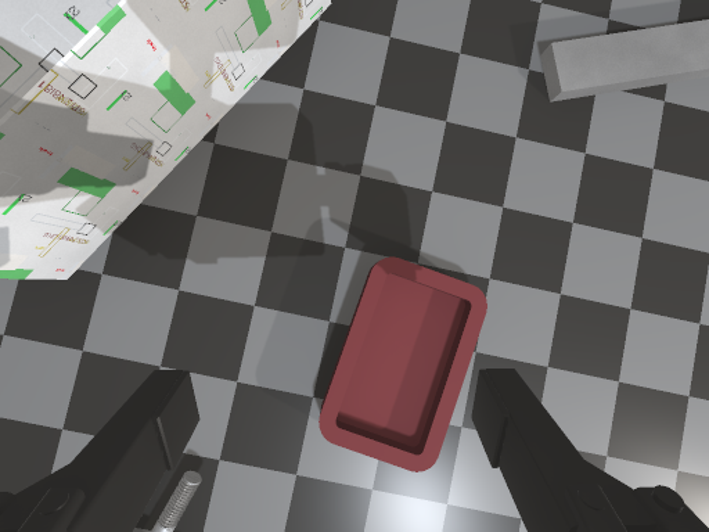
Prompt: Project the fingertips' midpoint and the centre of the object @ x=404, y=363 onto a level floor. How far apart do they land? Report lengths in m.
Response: Approx. 0.035 m

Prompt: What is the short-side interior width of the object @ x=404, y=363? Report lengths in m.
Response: Approx. 0.048 m

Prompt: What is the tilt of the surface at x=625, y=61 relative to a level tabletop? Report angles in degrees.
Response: Approx. 0 deg

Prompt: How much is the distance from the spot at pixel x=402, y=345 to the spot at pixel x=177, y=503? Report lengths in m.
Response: Approx. 0.139 m

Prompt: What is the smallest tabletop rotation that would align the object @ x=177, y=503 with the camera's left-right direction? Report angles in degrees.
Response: Approx. 61 deg

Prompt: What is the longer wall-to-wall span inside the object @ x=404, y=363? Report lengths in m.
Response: Approx. 0.084 m

